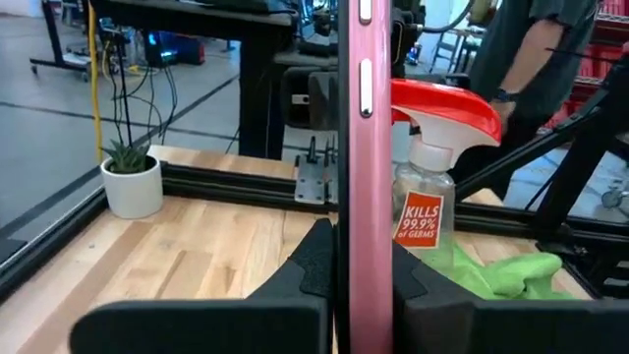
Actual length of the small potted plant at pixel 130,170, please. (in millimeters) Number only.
107

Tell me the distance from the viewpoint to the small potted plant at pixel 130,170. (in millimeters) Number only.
450

